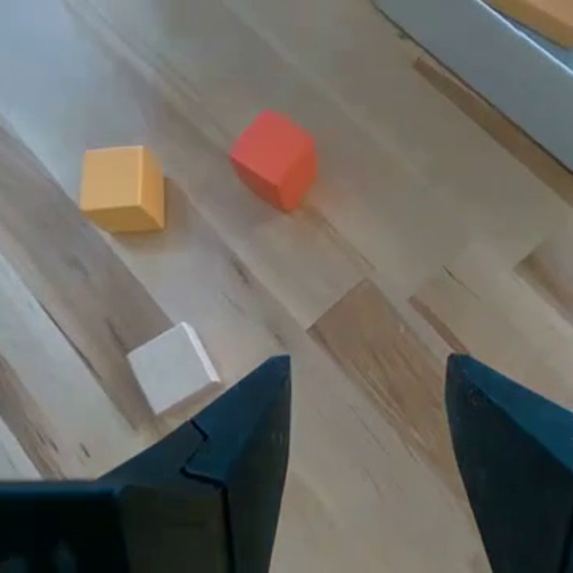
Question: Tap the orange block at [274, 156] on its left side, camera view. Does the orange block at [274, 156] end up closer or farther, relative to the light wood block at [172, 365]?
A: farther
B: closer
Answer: A

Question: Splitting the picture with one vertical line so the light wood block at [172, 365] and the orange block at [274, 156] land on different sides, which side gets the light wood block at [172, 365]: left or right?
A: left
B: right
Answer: A

